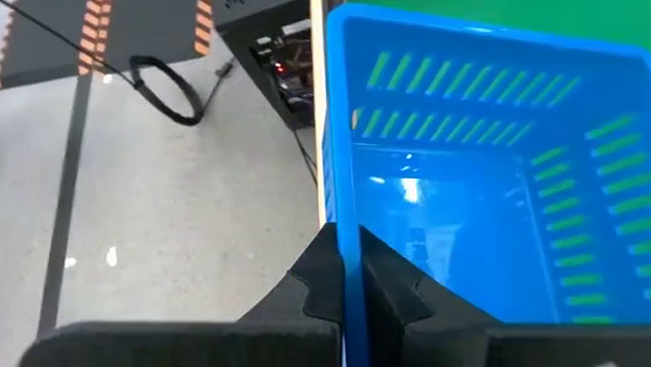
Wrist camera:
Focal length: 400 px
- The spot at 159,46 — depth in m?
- 1.46m
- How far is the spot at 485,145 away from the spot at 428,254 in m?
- 0.05m
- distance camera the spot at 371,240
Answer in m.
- 0.09m
